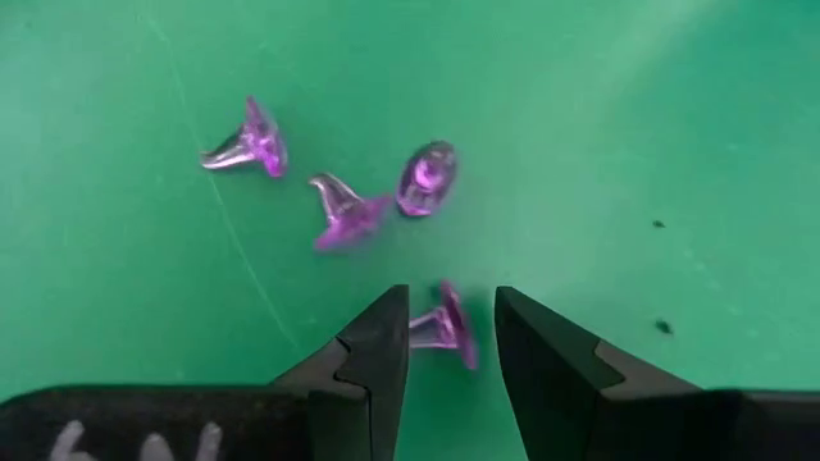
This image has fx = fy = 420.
[request] Checking: how far is the tiny purple cone-shaped trinket seen at column 254, row 145 from my camera right now? Answer in a sentence.
[reply] The distance from the camera to the tiny purple cone-shaped trinket seen at column 254, row 145 is 0.120 m.
[request] How wide is the small translucent purple trinket seen at column 428, row 177 from the gripper's point of view? Answer in a sentence.
[reply] From the image, the width of the small translucent purple trinket seen at column 428, row 177 is estimated at 0.015 m.
[request] Depth to the small translucent purple trinket seen at column 428, row 177, please. Answer in a sentence.
[reply] Along the camera's viewing axis, the small translucent purple trinket seen at column 428, row 177 is 0.123 m out.
